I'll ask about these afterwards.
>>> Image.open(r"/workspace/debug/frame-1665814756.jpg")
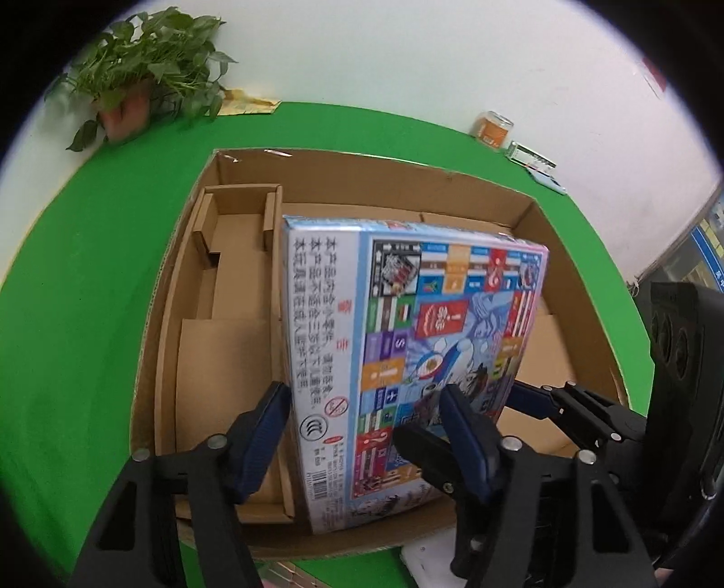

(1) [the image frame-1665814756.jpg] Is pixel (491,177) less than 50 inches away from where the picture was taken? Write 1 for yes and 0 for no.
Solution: 1
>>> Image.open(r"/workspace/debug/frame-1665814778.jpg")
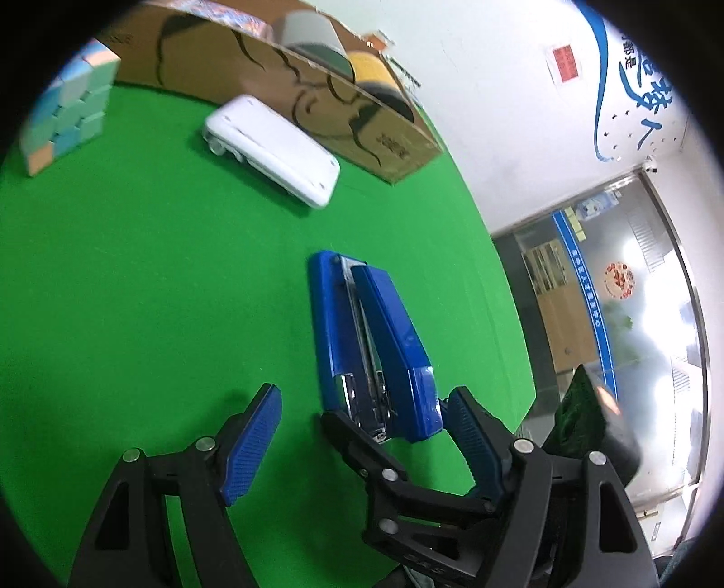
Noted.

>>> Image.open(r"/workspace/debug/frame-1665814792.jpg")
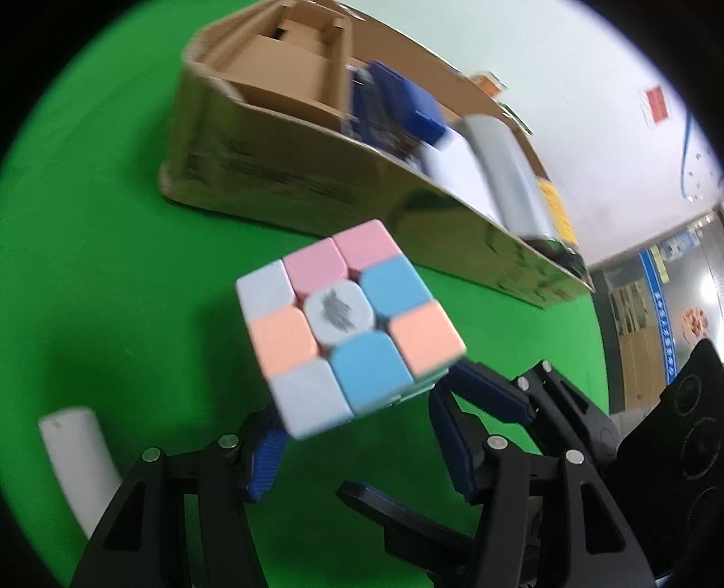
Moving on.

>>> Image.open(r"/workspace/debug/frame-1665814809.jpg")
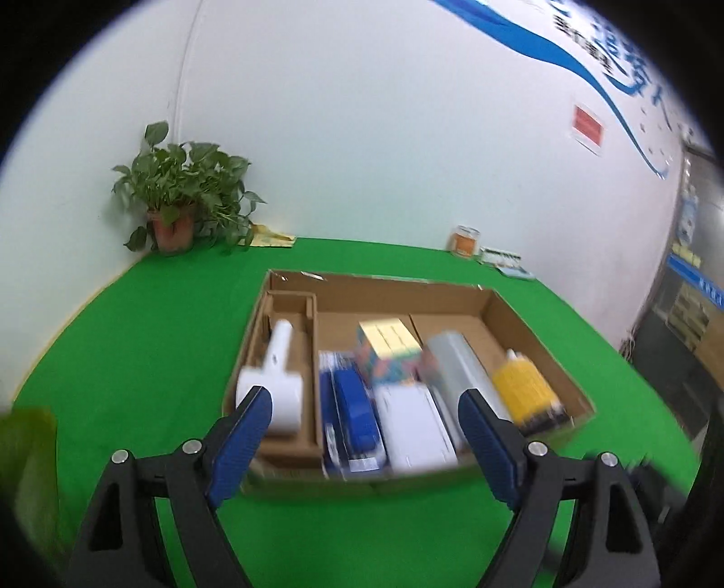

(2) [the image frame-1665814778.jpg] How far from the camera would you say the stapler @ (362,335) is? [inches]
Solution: 7.0 inches
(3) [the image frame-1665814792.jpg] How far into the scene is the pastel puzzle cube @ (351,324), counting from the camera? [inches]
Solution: 3.2 inches
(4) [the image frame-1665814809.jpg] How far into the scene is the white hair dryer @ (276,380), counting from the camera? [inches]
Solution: 9.1 inches
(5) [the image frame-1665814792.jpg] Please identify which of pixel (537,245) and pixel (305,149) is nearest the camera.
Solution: Pixel (305,149)
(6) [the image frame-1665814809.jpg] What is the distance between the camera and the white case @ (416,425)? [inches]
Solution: 10.1 inches
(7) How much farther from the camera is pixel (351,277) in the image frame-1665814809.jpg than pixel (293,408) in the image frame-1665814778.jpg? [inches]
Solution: 13.3 inches
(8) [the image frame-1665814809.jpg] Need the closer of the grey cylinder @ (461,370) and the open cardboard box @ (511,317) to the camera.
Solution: The grey cylinder
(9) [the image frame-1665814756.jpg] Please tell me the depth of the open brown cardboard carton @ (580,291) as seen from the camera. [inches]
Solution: 10.8 inches
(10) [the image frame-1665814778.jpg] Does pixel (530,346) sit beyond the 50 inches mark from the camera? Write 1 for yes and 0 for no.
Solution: 1
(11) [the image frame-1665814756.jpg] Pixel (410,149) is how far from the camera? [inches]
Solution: 20.1 inches
